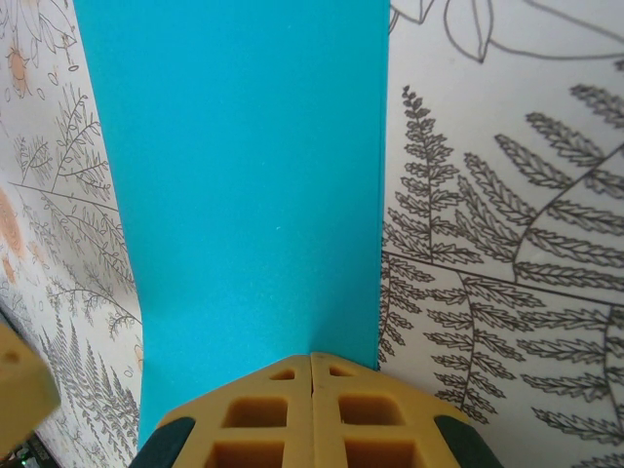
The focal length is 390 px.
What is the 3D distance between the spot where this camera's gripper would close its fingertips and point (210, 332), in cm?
4.1

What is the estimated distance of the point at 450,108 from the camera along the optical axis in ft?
0.19

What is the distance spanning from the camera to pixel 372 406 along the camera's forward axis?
72 millimetres

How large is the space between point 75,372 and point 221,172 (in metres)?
0.22

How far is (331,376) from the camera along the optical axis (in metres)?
0.08

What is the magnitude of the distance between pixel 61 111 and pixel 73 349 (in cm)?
15.0

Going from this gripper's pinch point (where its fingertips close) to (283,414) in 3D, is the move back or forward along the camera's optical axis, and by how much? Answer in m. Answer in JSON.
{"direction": "back", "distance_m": 0.021}

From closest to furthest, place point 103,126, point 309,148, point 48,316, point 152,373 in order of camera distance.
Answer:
point 309,148, point 103,126, point 152,373, point 48,316

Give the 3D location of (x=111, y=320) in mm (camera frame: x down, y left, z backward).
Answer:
(39, 90, -171)

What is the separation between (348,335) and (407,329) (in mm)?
15

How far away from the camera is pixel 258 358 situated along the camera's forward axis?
107mm

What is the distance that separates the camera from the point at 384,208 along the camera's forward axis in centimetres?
6.9

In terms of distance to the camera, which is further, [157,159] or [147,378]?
[147,378]

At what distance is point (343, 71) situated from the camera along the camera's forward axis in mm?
66

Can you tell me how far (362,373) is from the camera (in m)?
0.08

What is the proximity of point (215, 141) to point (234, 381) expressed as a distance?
0.177 ft

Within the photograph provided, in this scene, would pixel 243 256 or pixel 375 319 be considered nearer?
pixel 375 319

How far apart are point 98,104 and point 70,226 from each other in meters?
0.07

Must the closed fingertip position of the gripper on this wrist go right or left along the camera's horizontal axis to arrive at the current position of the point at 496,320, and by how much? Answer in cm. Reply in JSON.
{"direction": "right", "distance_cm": 2.9}

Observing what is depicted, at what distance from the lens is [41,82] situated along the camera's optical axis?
0.14m

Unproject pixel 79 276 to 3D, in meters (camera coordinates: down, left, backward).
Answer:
(0.020, 0.111, -0.181)

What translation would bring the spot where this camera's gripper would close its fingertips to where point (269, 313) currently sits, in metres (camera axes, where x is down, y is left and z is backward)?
(-0.014, 0.012, -0.004)

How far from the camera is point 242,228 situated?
0.10 metres

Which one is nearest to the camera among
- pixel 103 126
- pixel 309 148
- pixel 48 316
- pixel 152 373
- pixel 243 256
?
pixel 309 148

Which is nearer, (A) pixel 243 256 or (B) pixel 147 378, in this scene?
(A) pixel 243 256

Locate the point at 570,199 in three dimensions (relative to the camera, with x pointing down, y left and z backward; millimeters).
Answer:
(-5, -35, -51)
